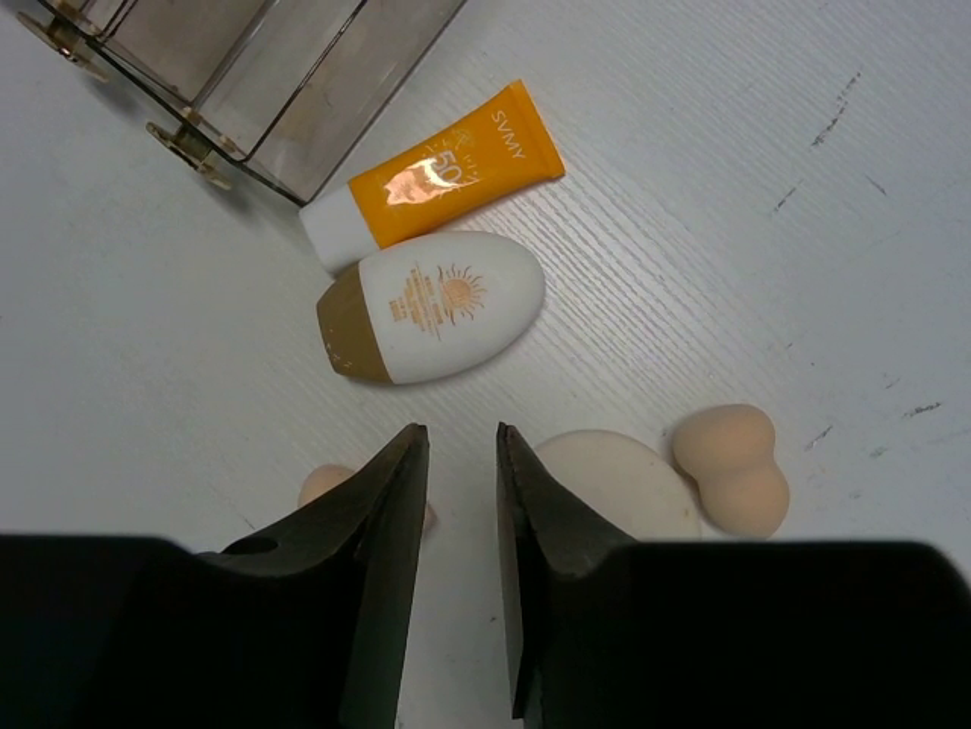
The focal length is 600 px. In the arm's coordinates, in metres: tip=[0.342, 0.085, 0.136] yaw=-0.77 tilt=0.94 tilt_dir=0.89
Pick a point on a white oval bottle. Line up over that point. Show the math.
White oval bottle: at (433, 304)
Spot straight below the gripper: (502, 422)
Gap right in the image: about -0.028 m
Gap up in the image: about 0.049 m
Image right, in the arm's axes = (cos(yaw), sin(yaw)) = (cos(-0.77), sin(-0.77)) = (0.718, -0.696)
Image up, in the arm's axes = (-sin(yaw), cos(yaw)) = (0.696, 0.718)
Move = gap right * image right + gap up * image up = -0.028 * (0.718, -0.696) + 0.049 * (0.696, 0.718) = (0.014, 0.055) m
Target = tip + move = (0.342, 0.085) + (0.014, 0.055) = (0.356, 0.140) m
Length of the move = sqrt(0.014^2 + 0.055^2) = 0.057 m
Lined up already (within 0.02 m)? 0.057 >= 0.02, so no
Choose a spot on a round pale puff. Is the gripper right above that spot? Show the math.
Round pale puff: at (622, 479)
Spot straight below the gripper: (502, 422)
Gap right in the image: about 0.053 m
Gap up in the image: about -0.025 m
Image right, in the arm's axes = (cos(yaw), sin(yaw)) = (cos(-0.77), sin(-0.77)) = (0.718, -0.696)
Image up, in the arm's axes = (-sin(yaw), cos(yaw)) = (0.696, 0.718)
Move = gap right * image right + gap up * image up = 0.053 * (0.718, -0.696) + (-0.025) * (0.696, 0.718) = (0.021, -0.055) m
Target = tip + move = (0.342, 0.085) + (0.021, -0.055) = (0.363, 0.030) m
Length of the move = sqrt(0.021^2 + (-0.055)^2) = 0.059 m
Lined up (within 0.02 m)? 0.059 >= 0.02, so no
